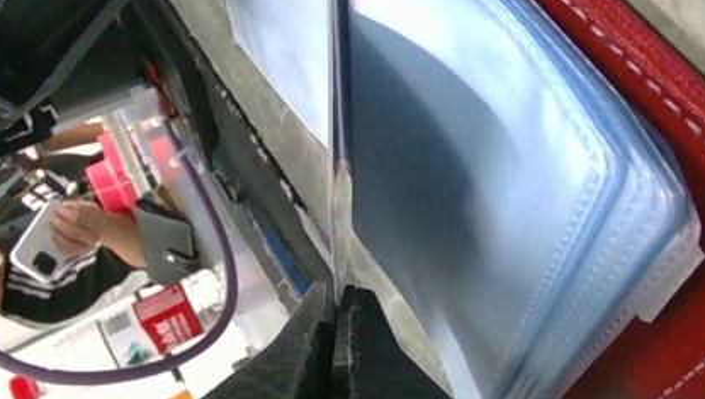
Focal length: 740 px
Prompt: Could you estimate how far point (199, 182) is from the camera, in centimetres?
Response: 50.0 cm.

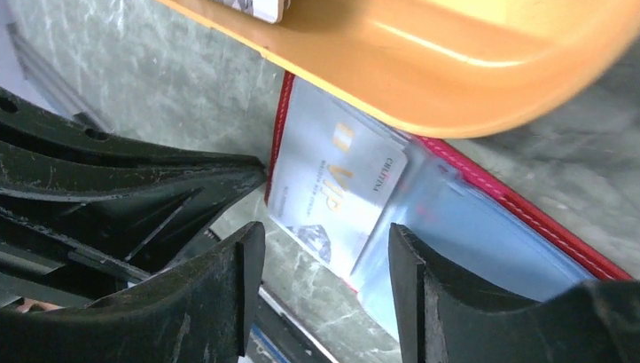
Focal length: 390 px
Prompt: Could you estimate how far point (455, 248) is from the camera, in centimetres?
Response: 13.5 cm.

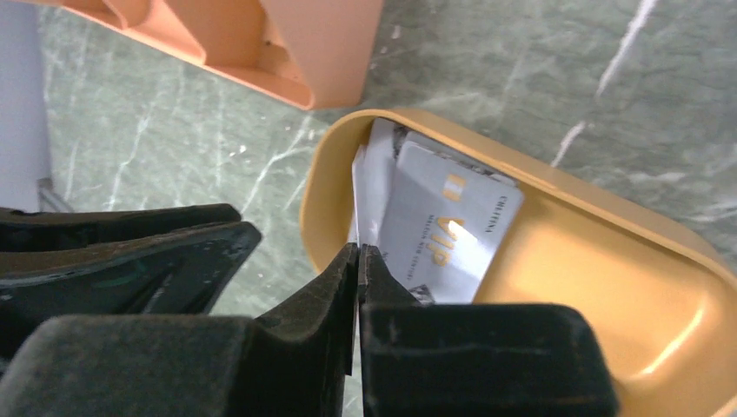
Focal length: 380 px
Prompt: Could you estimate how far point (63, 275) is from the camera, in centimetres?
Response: 11.9 cm.

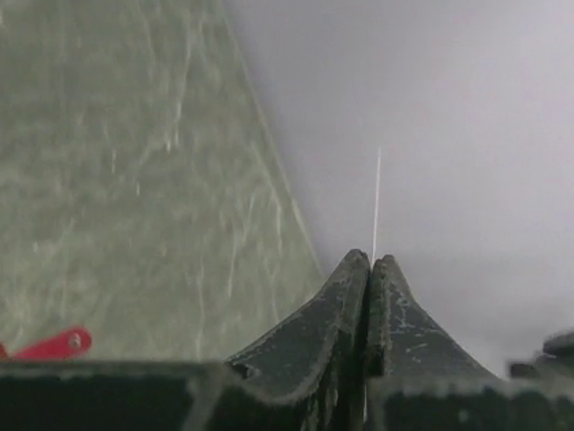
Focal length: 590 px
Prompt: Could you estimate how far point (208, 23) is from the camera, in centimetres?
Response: 80.5 cm.

